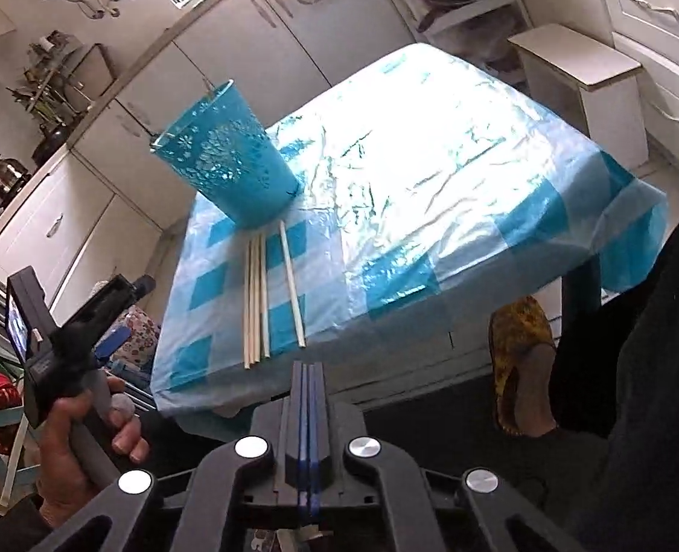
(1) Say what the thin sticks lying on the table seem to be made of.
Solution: They seem to be made of wood or bamboo.
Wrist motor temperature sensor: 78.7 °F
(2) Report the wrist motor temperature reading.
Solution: The wrist motor temperature reads 78.7 °F.
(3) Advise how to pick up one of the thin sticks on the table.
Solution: Grip gently across its middle.
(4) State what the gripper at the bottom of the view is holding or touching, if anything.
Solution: The gripper's jaws are closed together and don't appear to be holding anything.
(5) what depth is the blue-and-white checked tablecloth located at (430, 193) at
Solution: 28.6cm
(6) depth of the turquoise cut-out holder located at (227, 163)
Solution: 37.3cm
